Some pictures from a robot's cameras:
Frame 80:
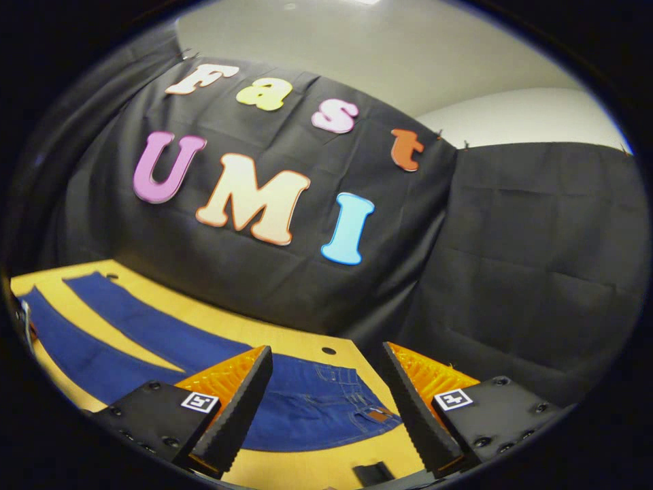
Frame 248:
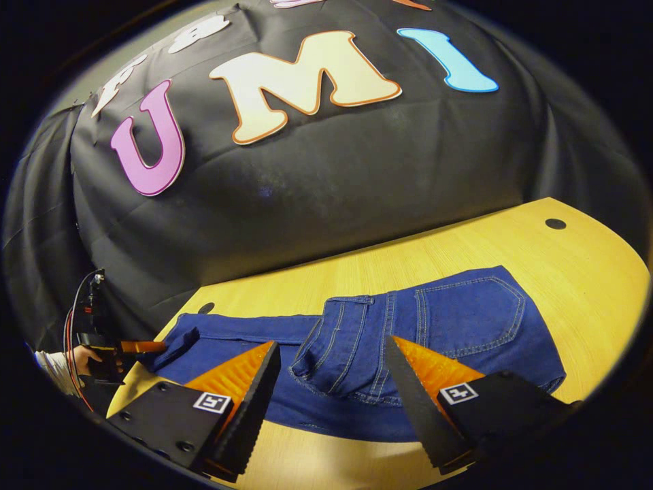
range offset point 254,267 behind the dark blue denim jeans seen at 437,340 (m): 0.375
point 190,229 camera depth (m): 0.487
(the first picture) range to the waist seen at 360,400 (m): 0.400
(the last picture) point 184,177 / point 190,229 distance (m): 0.156
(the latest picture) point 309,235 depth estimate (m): 0.481
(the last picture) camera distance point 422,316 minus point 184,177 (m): -0.203
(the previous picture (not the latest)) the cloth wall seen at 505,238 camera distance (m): 0.679
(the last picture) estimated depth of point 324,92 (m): 0.333
